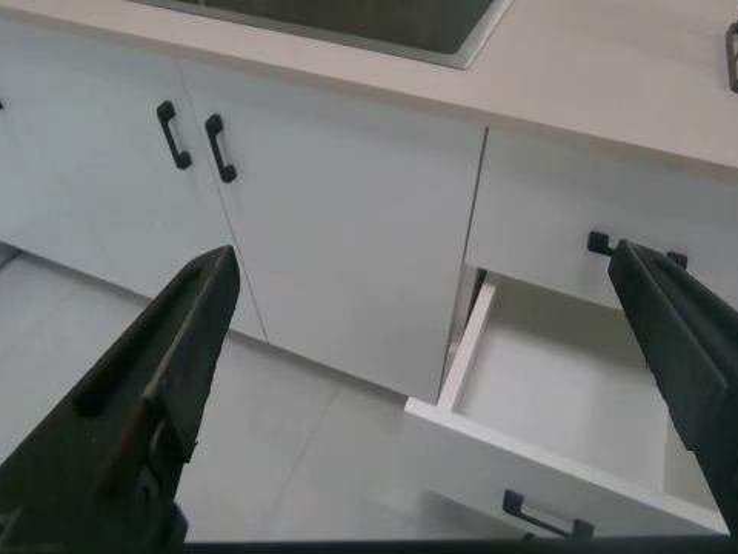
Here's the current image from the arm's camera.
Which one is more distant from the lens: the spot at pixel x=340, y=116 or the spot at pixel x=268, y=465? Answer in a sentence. The spot at pixel x=268, y=465 is more distant.
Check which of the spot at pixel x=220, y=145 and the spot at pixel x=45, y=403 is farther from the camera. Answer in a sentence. The spot at pixel x=45, y=403 is deeper.
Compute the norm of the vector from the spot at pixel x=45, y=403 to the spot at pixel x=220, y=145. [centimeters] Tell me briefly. Approximately 81.7 cm.
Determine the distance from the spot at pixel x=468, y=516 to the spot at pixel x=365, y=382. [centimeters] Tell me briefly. Close to 35.4 cm.
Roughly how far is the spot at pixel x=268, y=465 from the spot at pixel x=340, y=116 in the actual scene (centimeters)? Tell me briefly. Straight line: 76.1 cm.
